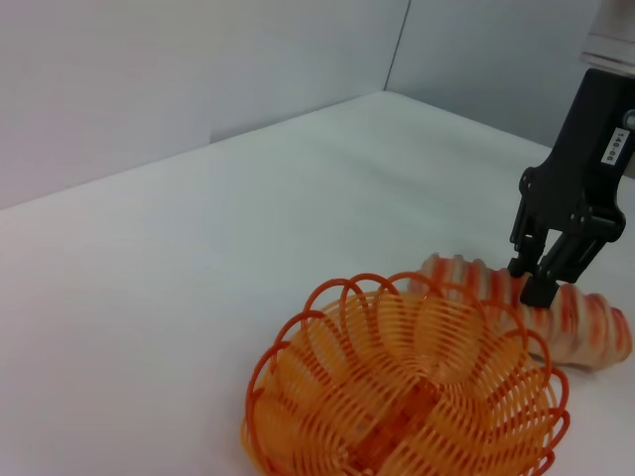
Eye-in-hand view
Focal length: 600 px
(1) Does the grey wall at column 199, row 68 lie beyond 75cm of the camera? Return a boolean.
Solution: false
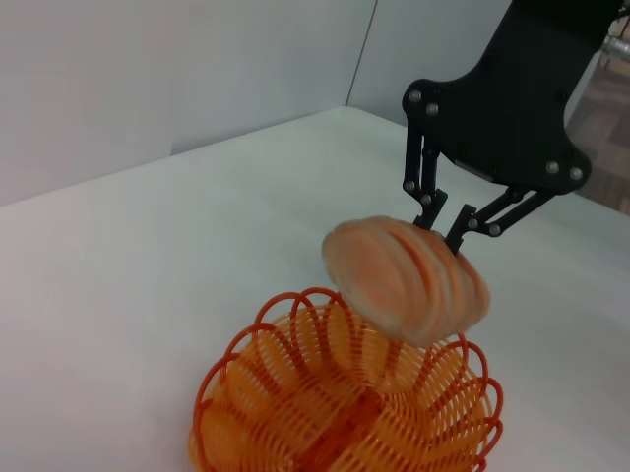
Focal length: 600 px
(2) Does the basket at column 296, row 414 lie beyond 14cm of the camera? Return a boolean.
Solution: true
